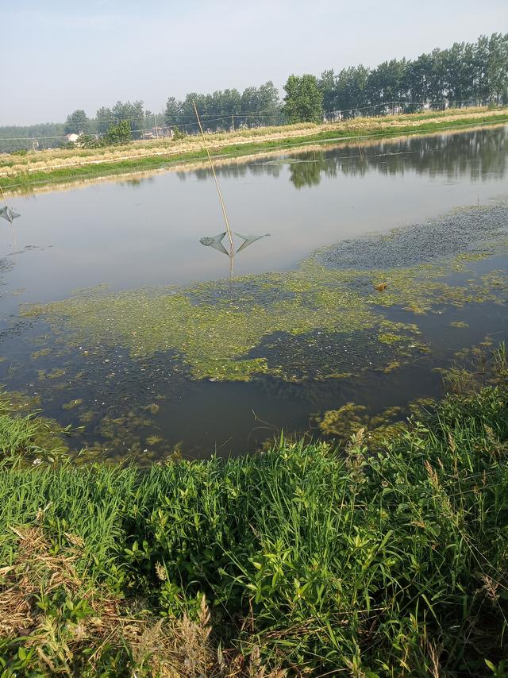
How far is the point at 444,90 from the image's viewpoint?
55062mm

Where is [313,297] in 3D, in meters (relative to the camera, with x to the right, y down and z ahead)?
(0.88, -0.61, 6.50)

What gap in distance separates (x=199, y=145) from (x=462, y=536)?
38803mm

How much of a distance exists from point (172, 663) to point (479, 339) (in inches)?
171

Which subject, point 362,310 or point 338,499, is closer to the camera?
point 338,499

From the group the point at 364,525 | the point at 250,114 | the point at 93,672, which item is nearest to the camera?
the point at 93,672

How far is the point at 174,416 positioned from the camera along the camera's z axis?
13.8ft

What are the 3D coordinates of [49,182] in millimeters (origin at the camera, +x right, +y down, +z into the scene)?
(-12523, -9605, 27000)

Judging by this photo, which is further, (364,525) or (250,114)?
(250,114)

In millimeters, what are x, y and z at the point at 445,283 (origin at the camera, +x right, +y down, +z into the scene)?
(2782, -801, 6395)

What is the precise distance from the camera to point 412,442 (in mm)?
2611

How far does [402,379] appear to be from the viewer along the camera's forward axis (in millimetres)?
4238

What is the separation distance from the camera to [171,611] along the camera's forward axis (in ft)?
6.11

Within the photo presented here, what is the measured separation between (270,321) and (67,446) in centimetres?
293

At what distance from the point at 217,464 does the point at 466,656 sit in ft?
5.20

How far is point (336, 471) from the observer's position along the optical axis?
94.0 inches

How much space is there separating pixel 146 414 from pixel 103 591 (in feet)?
7.58

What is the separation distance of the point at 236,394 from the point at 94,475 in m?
1.77

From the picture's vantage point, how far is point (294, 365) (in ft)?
15.5

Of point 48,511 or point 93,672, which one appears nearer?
point 93,672

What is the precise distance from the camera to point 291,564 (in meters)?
1.67

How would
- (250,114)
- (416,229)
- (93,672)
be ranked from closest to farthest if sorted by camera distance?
(93,672), (416,229), (250,114)

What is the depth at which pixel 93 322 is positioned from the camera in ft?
21.8
